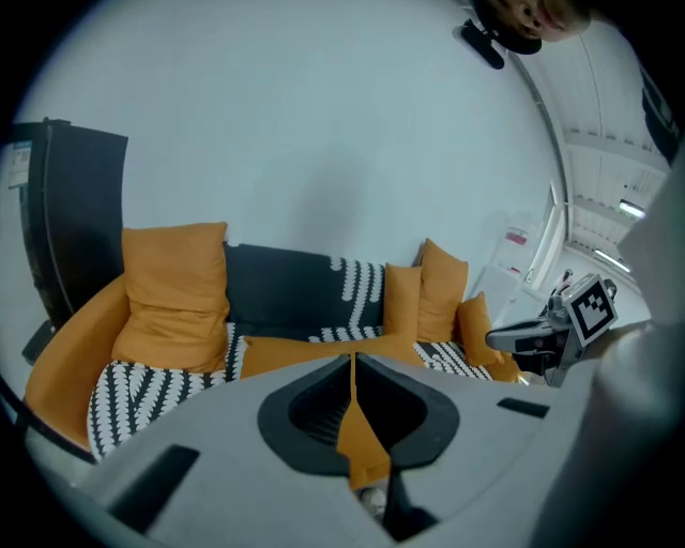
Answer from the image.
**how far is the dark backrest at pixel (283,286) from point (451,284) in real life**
31.5 in.

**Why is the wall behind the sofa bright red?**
The wall isn't red; it is a pale grey-blue or whitish colour.

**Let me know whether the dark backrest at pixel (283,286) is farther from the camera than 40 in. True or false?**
False.

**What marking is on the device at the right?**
It has a square black-and-white marker with a blocky, pixel-like pattern.

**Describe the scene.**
A sofa with orange cushions and black-and-white patterned fabric stands against a plain pale wall. A gripper with dark jaws fills the foreground, and another gripper-like device is at the right. Part of a person's face shows at the top, near a white ceiling with lights.

